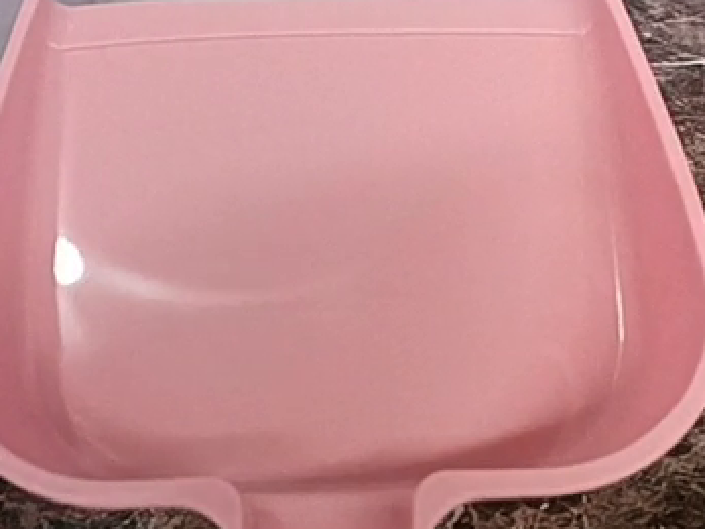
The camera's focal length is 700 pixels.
what is distance between the spot at pixel (x=104, y=271) and the pink dustpan at (x=319, y=251)
(in inches) Answer: Roughly 1.8in.
What's the depth to the pink dustpan at (x=319, y=251)? (in inches) Answer: Roughly 5.7in.
Range to the spot at pixel (x=525, y=379)? (in inches) Answer: Roughly 5.2in.
Let me know the depth of the spot at pixel (x=61, y=88). (in inches) Answer: Roughly 5.9in.
I'd like the distance from the camera to the spot at pixel (x=342, y=119). (in inches) Answer: Roughly 5.9in.
Along the viewing direction, how far away is the spot at pixel (x=167, y=159)? (in inches) Answer: Roughly 5.8in.
How far does the spot at pixel (x=525, y=379) sit from the spot at pixel (x=167, y=159)? (in inches) Answer: Roughly 3.5in.
Quick one: depth of the spot at pixel (x=84, y=340)? (in inches) Answer: Roughly 5.3in.
